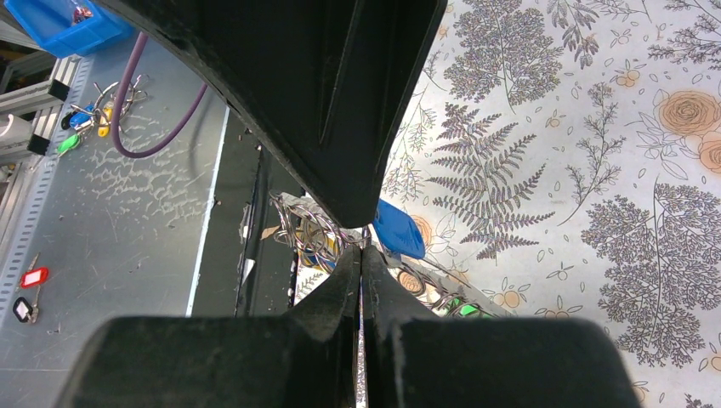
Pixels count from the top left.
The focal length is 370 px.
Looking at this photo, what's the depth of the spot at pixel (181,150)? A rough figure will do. That's 48 cm.
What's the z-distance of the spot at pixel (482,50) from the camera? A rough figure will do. The spot at pixel (482,50) sits about 36 cm away.
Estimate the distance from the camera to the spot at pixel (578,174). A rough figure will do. Close to 30 cm.
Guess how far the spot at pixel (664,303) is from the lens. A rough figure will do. Approximately 25 cm.
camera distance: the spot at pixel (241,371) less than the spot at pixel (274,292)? yes
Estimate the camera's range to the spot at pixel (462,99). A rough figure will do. About 36 cm.
